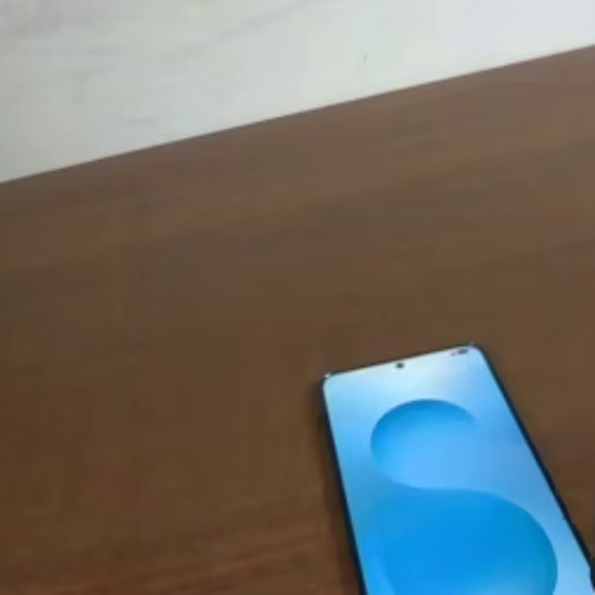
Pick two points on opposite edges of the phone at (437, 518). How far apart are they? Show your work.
True size ≈ 7.2 cm
Edge pixels: (353, 537), (552, 494)
Size in the image = sqrt((552 - 353)^2 + (537 - 494)^2) = 204 px
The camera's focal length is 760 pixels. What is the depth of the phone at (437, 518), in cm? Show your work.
Depth = focal length * true size / size in the image = 760 * 7.2 / 204 = 26.8 cm
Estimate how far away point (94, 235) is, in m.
0.524
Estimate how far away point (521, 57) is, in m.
0.621
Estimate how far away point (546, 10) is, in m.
0.603
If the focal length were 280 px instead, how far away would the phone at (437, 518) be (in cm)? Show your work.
Depth = focal length * true size / size in the image = 280 * 7.2 / 204 = 9.9 cm
